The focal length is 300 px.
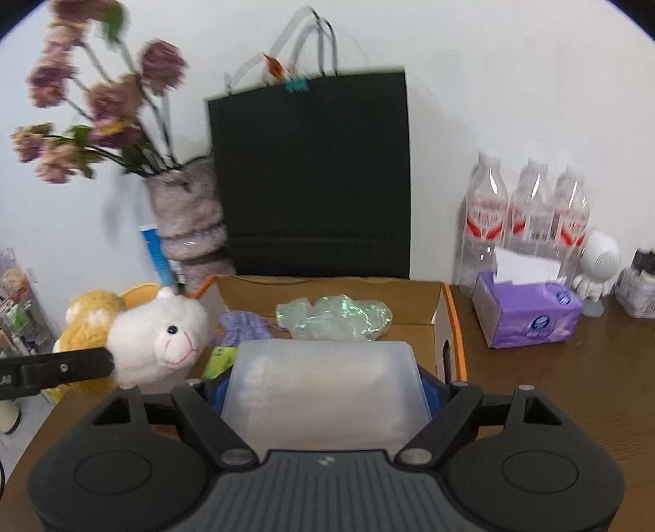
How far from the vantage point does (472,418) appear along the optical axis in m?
0.074

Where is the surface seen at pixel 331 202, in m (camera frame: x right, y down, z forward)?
(0.004, -0.110, 0.350)

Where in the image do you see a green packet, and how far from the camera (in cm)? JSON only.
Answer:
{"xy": [219, 360], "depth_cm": 34.7}

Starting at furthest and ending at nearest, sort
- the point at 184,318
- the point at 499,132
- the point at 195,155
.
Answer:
the point at 195,155 → the point at 499,132 → the point at 184,318

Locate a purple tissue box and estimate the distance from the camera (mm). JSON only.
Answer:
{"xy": [528, 310], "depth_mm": 311}

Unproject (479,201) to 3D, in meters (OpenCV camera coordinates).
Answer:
(0.208, -0.128, 0.366)

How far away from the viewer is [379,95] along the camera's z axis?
0.867 feet

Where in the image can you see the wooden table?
(552, 393)

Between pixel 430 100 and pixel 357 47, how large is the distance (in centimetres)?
13.0

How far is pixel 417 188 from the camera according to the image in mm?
427

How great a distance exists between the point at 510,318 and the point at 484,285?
0.219ft

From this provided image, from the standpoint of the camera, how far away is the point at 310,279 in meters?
0.402

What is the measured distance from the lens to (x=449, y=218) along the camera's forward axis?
439 mm

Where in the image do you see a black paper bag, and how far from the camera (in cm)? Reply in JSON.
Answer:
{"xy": [310, 172], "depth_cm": 33.5}

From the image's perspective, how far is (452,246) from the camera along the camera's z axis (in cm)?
46.5

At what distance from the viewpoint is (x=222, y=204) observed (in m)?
0.387

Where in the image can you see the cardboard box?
[444, 323]

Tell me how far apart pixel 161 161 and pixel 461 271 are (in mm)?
491

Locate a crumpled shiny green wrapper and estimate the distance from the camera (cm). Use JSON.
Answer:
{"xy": [335, 312], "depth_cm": 30.6}

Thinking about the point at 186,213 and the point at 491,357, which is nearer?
the point at 491,357

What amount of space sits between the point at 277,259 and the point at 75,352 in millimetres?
312

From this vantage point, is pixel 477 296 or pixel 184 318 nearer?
pixel 184 318

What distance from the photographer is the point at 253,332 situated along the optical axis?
1.278 feet
